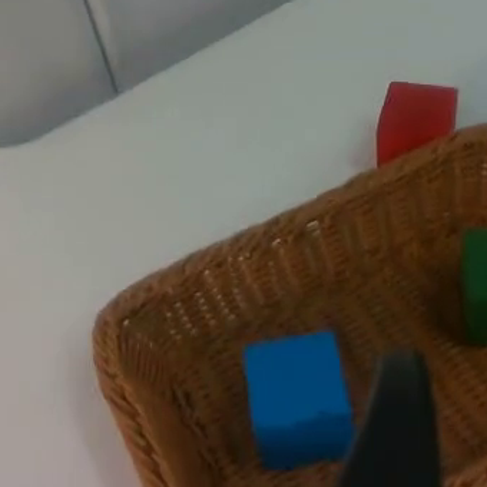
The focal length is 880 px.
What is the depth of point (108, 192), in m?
0.632
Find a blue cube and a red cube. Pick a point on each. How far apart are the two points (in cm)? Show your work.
Blue cube: pixel (295, 384), depth ≈ 45.2 cm
Red cube: pixel (420, 112), depth ≈ 59.3 cm
Gap across the image ≈ 16.9 cm
Depth gap = 59.3 - 45.2 = 14.1 cm
Total distance = sqrt(gap across the image^2 + depth gap^2) = sqrt(16.9^2 + 14.1^2) = 22.0 cm
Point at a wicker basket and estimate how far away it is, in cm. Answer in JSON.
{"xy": [360, 262], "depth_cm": 55.2}
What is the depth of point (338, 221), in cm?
53.1
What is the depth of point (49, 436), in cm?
51.0
